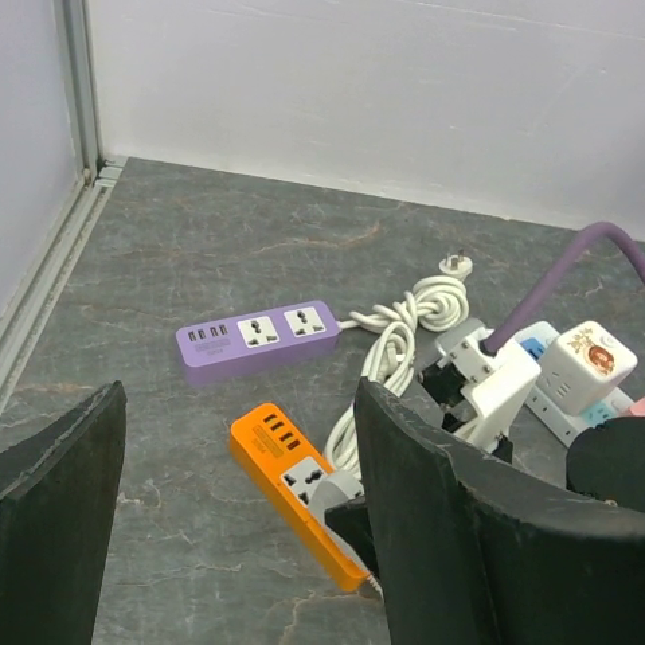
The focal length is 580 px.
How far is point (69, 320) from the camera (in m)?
0.591
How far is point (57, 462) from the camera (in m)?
0.093
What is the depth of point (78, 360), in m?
0.558
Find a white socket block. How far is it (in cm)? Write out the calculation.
Pixel: (586, 362)
Opposite edges: (550, 398), (613, 336)
Size in pixels = √((613 − 550)² + (398 − 336)²) = 88 px
True size ≈ 7.7 cm
Depth = focal length × true size ÷ size in pixels = 580 × 7.7 ÷ 88 = 50.8 cm
